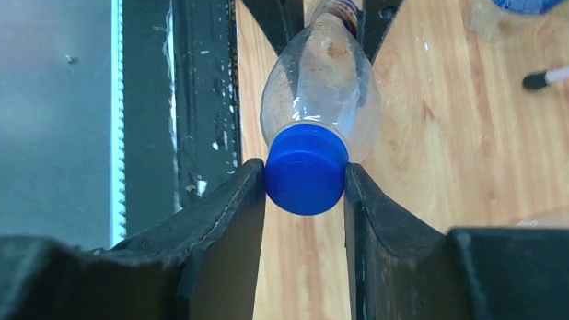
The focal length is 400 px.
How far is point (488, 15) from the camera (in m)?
0.405
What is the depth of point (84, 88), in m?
0.422
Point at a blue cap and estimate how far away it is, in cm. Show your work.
Pixel: (308, 153)
Opposite edges: (299, 214), (311, 125)
Apparent span = √((311 − 299)² + (214 − 125)²) = 90 px
Real span ≈ 3.3 cm
Distance from the camera = focal length × real span ÷ apparent span = 400 × 3.3 ÷ 90 = 14.7 cm
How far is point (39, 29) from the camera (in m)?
0.432
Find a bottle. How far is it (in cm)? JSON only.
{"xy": [319, 113], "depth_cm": 15.8}
